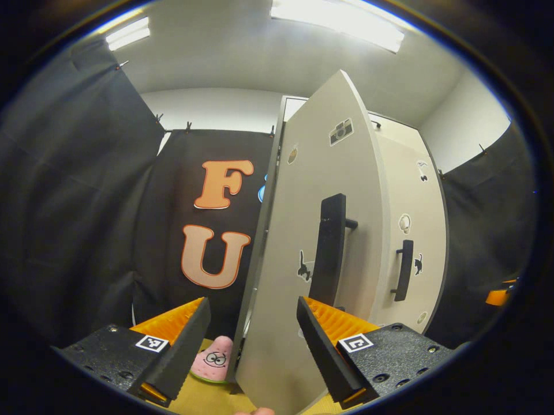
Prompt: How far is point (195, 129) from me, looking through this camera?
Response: Approx. 980 mm

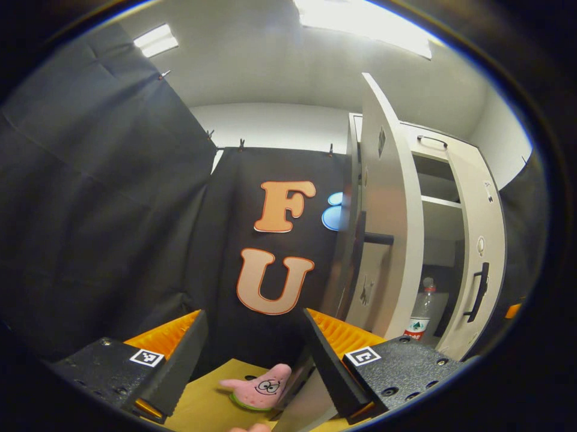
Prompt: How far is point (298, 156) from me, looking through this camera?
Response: Approx. 1012 mm

